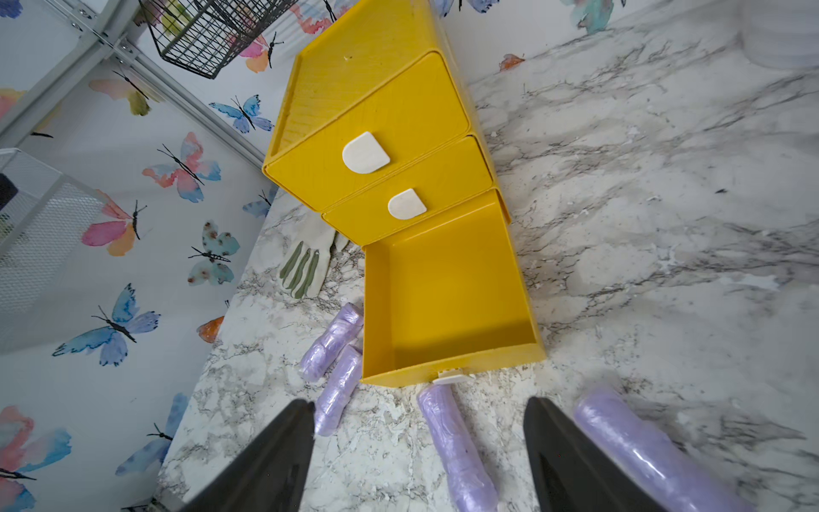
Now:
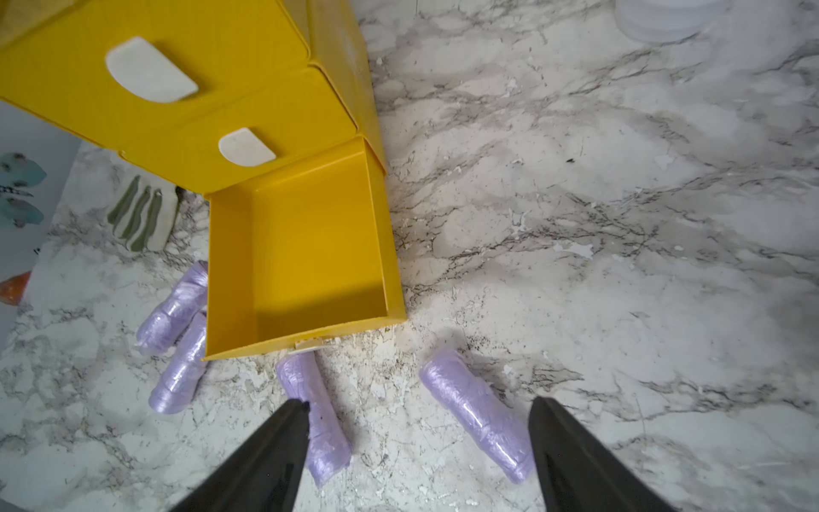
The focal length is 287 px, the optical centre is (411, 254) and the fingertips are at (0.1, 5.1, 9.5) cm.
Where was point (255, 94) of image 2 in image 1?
[423, 162]
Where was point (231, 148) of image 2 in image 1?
[396, 205]
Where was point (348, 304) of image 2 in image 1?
[486, 338]
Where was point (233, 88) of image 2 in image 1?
[410, 159]
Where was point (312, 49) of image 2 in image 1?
[470, 123]
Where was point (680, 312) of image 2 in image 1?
out of view
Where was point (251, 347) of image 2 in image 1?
[398, 372]
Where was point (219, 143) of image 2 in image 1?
[389, 201]
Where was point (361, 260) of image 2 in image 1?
[497, 298]
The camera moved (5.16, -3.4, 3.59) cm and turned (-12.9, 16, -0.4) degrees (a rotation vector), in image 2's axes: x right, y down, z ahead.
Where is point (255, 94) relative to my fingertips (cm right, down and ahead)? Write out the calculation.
Match in image 1: (423, 162)
Lens distortion: small
With the camera's turn undone = (423, 162) rotated by (12.9, -16, 0.4) degrees = (339, 79)
Parallax in x = 339 - 255 = 84 px
Pixels from centre = 339 - 411 = -72 px
Depth = (focal length * move right - pixels from centre * move ahead) / parallax = (287 * 5.16 - (-72) * 3.59) / 84 = (1480.92 - (-258.48)) / 84 = 1739.4 / 84 = 20.7 cm
Right of the camera: about -11.3 cm
Down from the camera: about -10.7 cm
From the fingertips = (right, down, depth) - fingertips = (-11.3, -10.7, 20.7) - (0.1, 5.1, 9.5) = (-11.4, -15.8, 11.2) cm
Between the fingers? no
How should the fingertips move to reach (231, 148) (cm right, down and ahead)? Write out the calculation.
Match in image 1: (396, 205)
Lens distortion: small
With the camera's turn undone = (396, 205) rotated by (12.9, -16, 0.4) degrees = (308, 129)
Parallax in x = 308 - 231 = 77 px
Pixels from centre = 308 - 411 = -103 px
Depth = (focal length * move right - pixels from centre * move ahead) / parallax = (287 * 5.16 - (-103) * 3.59) / 77 = (1480.92 - (-369.77)) / 77 = 1850.69 / 77 = 24.0 cm
Right of the camera: about -15.1 cm
Down from the camera: about -8.3 cm
From the fingertips = (right, down, depth) - fingertips = (-15.1, -8.3, 24.0) - (0.1, 5.1, 9.5) = (-15.2, -13.4, 14.5) cm
Between the fingers? no
